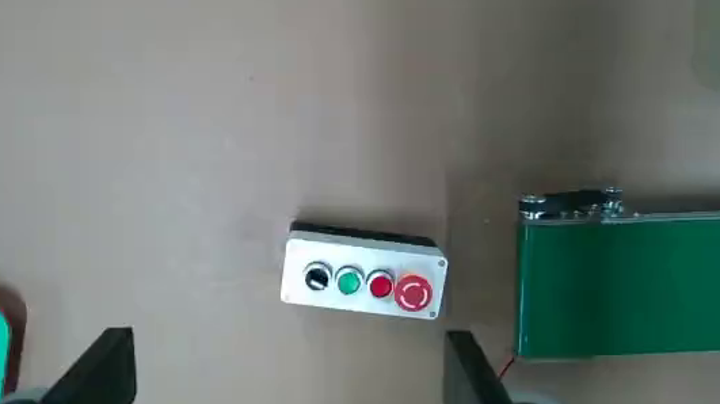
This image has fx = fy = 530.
true width of the control box = 9 cm
the control box length = 17 cm
